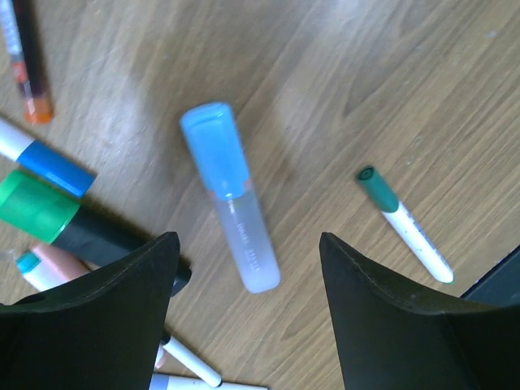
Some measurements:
Operator: If the two vertical halves of the frame changed places, would the green cap at pixel (33,206) be found to the right of the centre line?
1. no
2. yes
Robot: 2.
Operator: If the green cap at pixel (33,206) must end up exactly halfway across the photo, which way does it travel, right or left?
1. left
2. right
Robot: 2.
